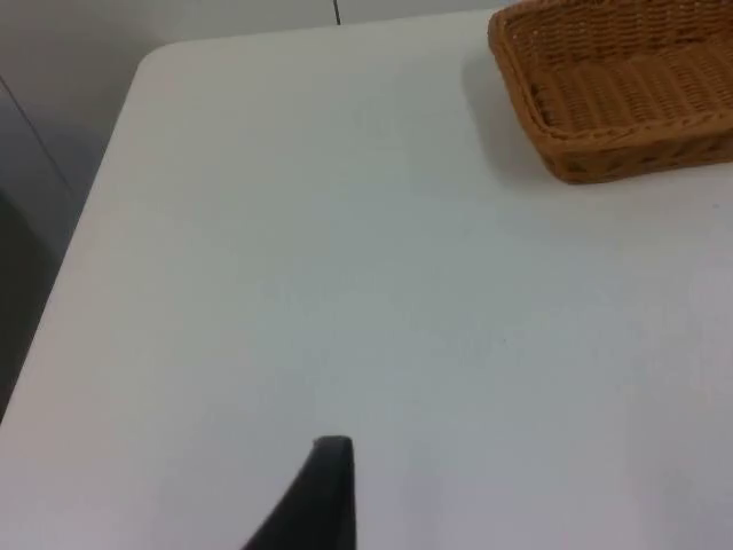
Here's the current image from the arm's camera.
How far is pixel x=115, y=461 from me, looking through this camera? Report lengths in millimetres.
441
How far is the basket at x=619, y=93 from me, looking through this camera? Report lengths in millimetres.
620
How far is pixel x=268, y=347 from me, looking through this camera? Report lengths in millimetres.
487
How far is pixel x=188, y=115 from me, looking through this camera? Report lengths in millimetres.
686
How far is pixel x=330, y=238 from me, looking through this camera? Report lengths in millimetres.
551
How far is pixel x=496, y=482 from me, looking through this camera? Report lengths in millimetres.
404
